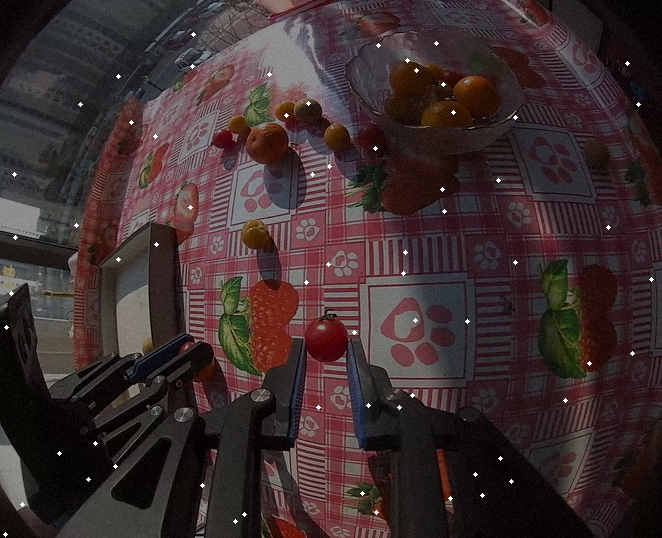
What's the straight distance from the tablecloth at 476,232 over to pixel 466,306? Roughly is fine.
5 centimeters

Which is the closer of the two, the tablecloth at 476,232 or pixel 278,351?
the tablecloth at 476,232

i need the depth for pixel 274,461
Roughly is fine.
18 centimeters

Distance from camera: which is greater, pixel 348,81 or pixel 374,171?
pixel 374,171

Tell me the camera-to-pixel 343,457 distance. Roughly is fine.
16 centimeters

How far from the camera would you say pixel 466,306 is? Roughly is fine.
14 centimeters

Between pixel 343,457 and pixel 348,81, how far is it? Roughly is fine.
27 centimeters

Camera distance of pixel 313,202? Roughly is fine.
19 centimeters

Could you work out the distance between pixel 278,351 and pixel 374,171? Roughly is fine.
15 centimeters

